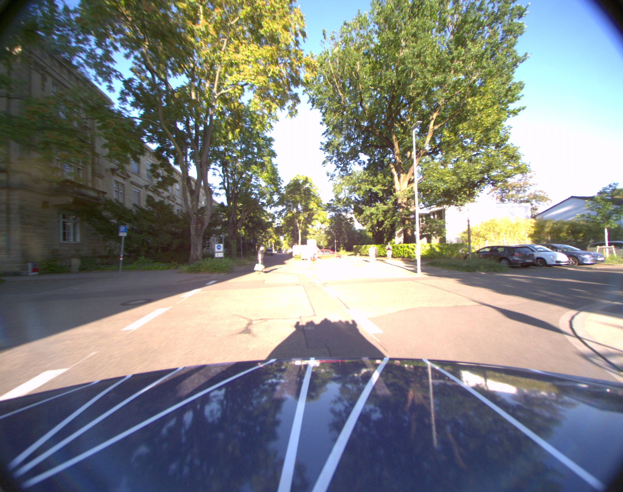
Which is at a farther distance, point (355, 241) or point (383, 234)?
point (355, 241)

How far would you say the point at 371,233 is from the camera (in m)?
33.3

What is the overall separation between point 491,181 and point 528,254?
5.15 m

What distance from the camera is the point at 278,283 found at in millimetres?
10849

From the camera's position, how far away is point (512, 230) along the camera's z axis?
2036cm

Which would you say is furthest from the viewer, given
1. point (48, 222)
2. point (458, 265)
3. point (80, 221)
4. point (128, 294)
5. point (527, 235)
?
point (527, 235)

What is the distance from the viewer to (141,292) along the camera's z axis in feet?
31.5

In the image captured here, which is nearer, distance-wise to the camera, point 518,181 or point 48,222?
point 48,222

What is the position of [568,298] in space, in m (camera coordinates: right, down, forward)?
(7.91, 1.54, 6.77)

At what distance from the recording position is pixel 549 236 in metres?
21.3

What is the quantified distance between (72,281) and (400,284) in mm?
18464

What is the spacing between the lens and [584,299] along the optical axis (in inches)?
261

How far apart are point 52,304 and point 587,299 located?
1745 cm

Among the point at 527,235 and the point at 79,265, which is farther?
the point at 527,235

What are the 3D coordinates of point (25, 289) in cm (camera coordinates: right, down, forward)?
(-1424, 201, 1083)

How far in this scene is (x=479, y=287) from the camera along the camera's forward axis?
28.4 ft

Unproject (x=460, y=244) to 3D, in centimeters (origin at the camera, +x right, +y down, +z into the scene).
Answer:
(1345, -34, 1984)

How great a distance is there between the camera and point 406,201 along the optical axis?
74.2 ft

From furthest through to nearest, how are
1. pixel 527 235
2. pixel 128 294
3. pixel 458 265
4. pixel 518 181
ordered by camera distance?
pixel 518 181, pixel 527 235, pixel 458 265, pixel 128 294

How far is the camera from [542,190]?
136 ft

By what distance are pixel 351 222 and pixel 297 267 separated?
27032mm

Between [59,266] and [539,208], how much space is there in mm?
71329

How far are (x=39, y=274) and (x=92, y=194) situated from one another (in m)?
7.43
